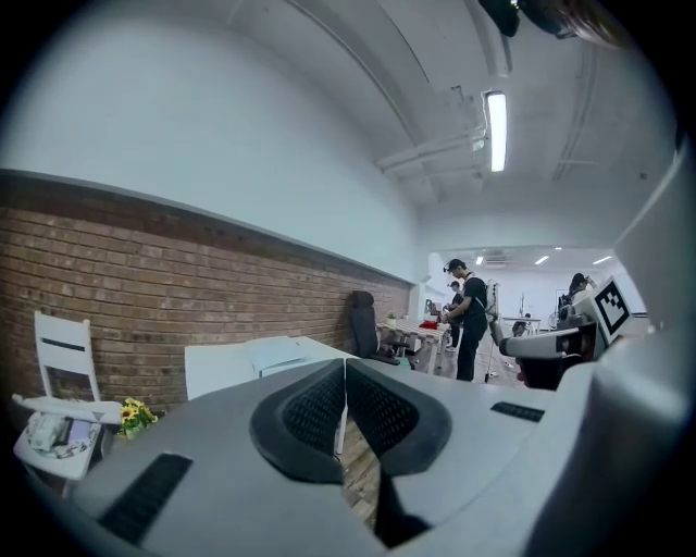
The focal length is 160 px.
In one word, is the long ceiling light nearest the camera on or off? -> On
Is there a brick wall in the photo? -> Yes, a brick wall runs along the left side of the room.
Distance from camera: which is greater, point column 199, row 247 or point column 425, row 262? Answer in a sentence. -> It would be point column 425, row 262.
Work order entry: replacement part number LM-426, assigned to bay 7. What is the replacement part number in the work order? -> The replacement part number is LM-426.
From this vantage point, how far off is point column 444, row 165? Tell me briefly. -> 1.98 meters, roughly.
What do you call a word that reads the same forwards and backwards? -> It is called a palindrome.
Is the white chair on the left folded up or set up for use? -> The white chair is unfolded and set up.
